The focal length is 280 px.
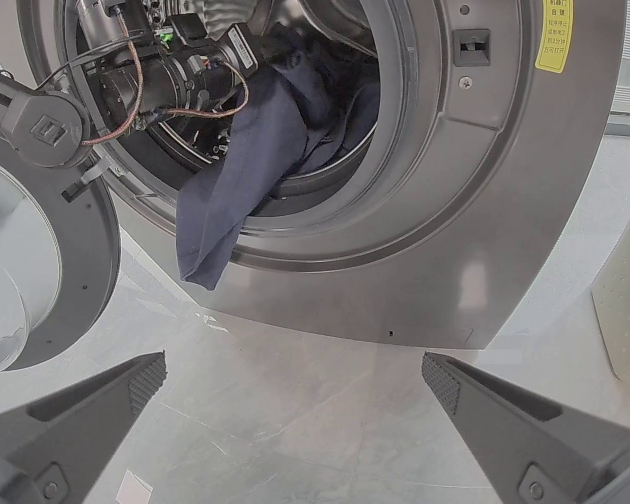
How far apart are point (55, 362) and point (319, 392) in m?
0.824

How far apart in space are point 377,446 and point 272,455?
17.3 cm

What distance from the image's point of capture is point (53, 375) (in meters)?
0.586

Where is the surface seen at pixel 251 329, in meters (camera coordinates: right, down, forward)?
(-0.135, 0.170, 0.580)

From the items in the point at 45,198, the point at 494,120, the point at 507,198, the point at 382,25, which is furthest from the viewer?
the point at 45,198

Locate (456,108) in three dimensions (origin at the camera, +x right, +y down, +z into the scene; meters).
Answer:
(0.091, -0.087, 0.149)

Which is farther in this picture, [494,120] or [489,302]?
[489,302]

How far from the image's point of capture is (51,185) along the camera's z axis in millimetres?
224

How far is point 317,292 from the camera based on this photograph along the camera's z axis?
1.265ft

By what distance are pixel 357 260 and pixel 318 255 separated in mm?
45

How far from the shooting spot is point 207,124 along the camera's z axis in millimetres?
346

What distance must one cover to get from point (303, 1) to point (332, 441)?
682 mm

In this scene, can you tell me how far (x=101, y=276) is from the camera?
1.043ft

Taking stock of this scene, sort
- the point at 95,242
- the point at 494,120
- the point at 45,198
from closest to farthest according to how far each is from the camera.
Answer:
the point at 494,120 → the point at 45,198 → the point at 95,242

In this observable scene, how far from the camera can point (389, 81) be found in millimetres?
146

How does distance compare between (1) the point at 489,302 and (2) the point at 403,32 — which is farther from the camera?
(1) the point at 489,302

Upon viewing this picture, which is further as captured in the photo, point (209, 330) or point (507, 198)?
point (209, 330)

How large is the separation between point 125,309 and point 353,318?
0.672m

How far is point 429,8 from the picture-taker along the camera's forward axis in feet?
0.353

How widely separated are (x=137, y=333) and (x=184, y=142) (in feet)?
1.843

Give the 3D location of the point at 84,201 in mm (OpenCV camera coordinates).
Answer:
(-275, -54, 258)

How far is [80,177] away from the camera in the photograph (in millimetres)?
244

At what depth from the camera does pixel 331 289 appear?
368mm
